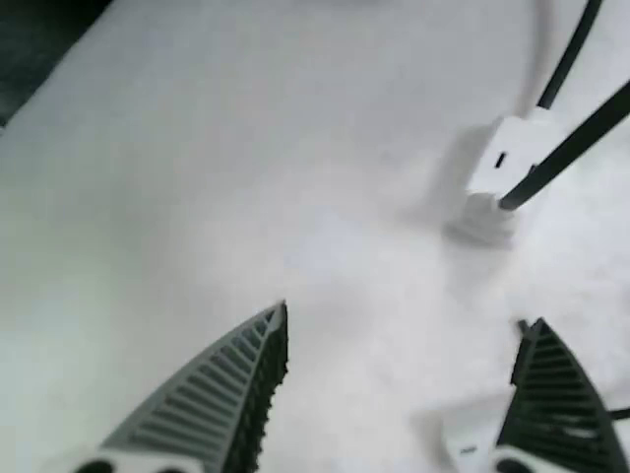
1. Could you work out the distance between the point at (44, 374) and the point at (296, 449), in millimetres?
~176 millimetres
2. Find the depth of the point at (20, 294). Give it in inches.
~11.5 inches
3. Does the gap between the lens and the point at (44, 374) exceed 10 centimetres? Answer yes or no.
yes
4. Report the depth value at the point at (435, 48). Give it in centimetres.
~20.0 centimetres
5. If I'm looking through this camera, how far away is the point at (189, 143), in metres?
~0.245 metres
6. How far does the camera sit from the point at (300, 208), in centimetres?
~22.5 centimetres
